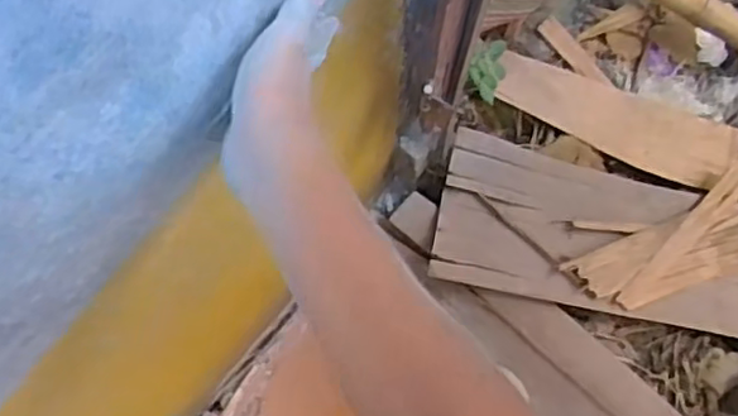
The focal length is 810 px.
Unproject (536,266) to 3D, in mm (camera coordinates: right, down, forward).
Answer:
(271, 94, 1285)

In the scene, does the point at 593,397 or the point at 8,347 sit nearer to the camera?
the point at 8,347

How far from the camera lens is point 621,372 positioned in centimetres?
122.9

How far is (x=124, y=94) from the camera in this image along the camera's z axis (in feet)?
1.336

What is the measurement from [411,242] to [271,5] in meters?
0.867

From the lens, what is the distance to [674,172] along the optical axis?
1.419 metres

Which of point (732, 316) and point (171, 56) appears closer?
point (171, 56)

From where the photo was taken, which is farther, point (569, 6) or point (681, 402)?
point (569, 6)

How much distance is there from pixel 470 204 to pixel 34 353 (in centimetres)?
84.5

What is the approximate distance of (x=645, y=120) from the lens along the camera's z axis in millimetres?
1454

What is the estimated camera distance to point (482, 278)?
1275mm

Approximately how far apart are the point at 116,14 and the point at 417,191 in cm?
100.6

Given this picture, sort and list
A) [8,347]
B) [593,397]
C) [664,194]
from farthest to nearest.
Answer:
[664,194]
[593,397]
[8,347]

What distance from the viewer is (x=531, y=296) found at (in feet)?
4.200

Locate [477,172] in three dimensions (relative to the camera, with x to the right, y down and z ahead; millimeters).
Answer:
(179, -58, 1318)

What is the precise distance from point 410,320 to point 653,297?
100.2cm

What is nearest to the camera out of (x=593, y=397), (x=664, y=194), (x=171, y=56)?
(x=171, y=56)

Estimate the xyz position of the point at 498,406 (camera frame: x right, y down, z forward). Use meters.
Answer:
(0.058, 0.089, 0.357)

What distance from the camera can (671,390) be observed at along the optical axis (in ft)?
4.151

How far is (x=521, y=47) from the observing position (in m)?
1.434

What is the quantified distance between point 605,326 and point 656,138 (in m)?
0.381

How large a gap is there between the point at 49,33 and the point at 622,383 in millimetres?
1097

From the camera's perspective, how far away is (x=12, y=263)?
1.397ft
